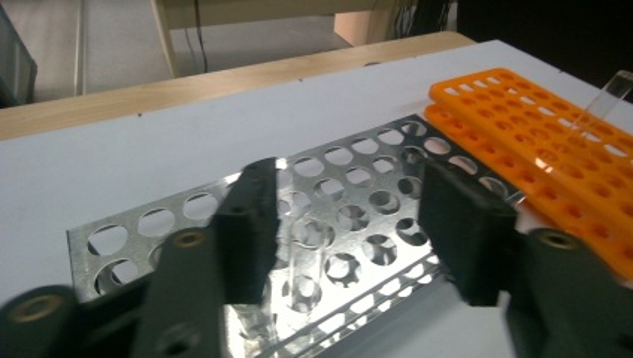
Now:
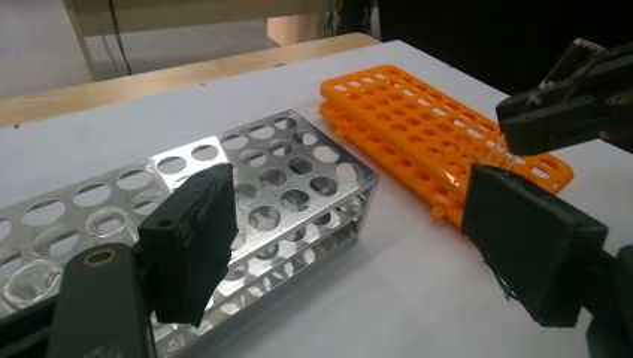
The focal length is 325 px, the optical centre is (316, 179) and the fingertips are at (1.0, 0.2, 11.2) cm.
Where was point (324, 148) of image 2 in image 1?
[461, 158]
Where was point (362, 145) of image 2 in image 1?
[474, 154]
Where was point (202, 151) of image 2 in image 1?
[334, 153]
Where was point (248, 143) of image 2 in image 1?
[380, 148]
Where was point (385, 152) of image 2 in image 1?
[503, 164]
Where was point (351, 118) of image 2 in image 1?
[461, 124]
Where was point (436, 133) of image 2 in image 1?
[568, 148]
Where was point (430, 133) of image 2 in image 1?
[561, 148]
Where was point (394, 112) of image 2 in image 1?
[515, 121]
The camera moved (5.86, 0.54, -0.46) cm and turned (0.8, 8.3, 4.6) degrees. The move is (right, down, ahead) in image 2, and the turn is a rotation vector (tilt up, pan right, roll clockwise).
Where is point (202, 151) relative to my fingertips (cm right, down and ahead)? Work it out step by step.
In image 1: (334, 153)
Lens distortion: small
Without the rotation = (334, 153) rotated by (-0.8, -8.3, -4.6) degrees = (285, 158)
Parallax in x = 285 - 202 = 83 px
Pixels from centre = 285 - 316 = -31 px
Depth = (focal length * move right - pixels from centre * move ahead) / parallax = (325 * 5.86 - (-31) * (-0.46)) / 83 = (1904.5 - 14.26) / 83 = 1890.24 / 83 = 22.8 cm
Right of the camera = (x - centre x) * depth / focal length = (202 - 316) * 22.8 / 325 = -8.0 cm
Down from the camera = (y - centre y) * depth / focal length = (151 - 179) * 22.8 / 325 = -2.0 cm
Offset = (right, down, depth) - fingertips = (-8.0, -2.0, 22.8) - (1.0, 0.2, 11.2) = (-9.0, -2.2, 11.6) cm
Between the fingers? no
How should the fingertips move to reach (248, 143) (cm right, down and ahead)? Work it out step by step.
In image 1: (380, 148)
Lens distortion: small
Without the rotation = (380, 148) rotated by (-0.8, -8.3, -4.6) degrees = (330, 150)
Parallax in x = 330 - 248 = 82 px
Pixels from centre = 330 - 316 = 14 px
Depth = (focal length * move right - pixels from centre * move ahead) / parallax = (325 * 5.86 - 14 * (-0.46)) / 82 = (1904.5 - (-6.44)) / 82 = 1910.94 / 82 = 23.3 cm
Right of the camera = (x - centre x) * depth / focal length = (248 - 316) * 23.3 / 325 = -4.9 cm
Down from the camera = (y - centre y) * depth / focal length = (143 - 179) * 23.3 / 325 = -2.6 cm
Offset = (right, down, depth) - fingertips = (-4.9, -2.6, 23.3) - (1.0, 0.2, 11.2) = (-5.9, -2.8, 12.1) cm
Between the fingers? no
